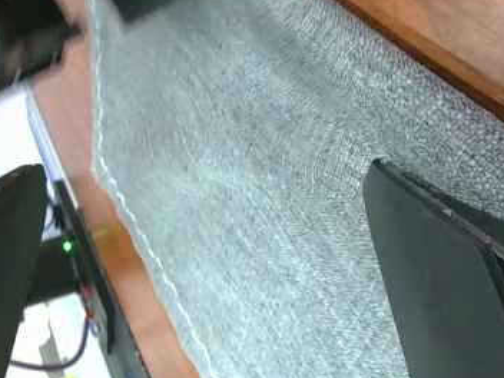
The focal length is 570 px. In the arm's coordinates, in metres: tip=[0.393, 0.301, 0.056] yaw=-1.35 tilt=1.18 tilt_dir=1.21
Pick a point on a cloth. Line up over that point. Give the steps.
Cloth: pixel (248, 105)
Going straight down, the gripper lands at: (329, 146)
Offset right in the image ≈ -0.047 m
Offset up in the image ≈ -0.002 m
Image right, in the arm's axes = (cos(yaw), sin(yaw)) = (cos(-1.35), sin(-1.35)) = (0.219, -0.976)
Image up, in the arm's axes = (-sin(yaw), cos(yaw)) = (0.976, 0.219)
Move = offset right × image right + offset up × image up = -0.047 × (0.219, -0.976) + (-0.002) × (0.976, 0.219) = (-0.012, 0.045) m
New position = tip + move = (0.393, 0.301) + (-0.012, 0.045) = (0.381, 0.346) m
Length of the move = √((-0.012)² + 0.045²) = 0.047 m
Lined up to begin with (within 0.02 m)? 0.047 ≥ 0.02, so no
